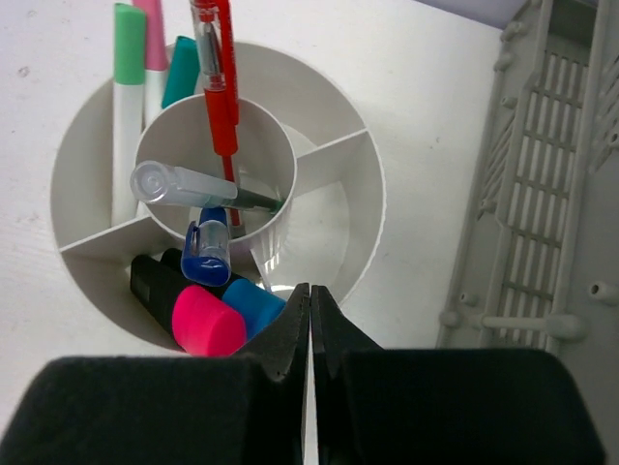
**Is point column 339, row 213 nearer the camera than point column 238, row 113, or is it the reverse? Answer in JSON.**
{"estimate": "point column 238, row 113"}

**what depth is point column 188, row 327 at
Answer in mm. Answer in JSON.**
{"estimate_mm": 137}

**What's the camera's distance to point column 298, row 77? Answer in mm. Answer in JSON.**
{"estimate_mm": 195}

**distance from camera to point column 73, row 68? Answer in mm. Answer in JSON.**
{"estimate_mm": 267}

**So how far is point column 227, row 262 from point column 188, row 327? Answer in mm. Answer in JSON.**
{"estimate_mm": 28}

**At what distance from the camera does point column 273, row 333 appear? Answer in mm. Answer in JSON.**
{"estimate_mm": 95}

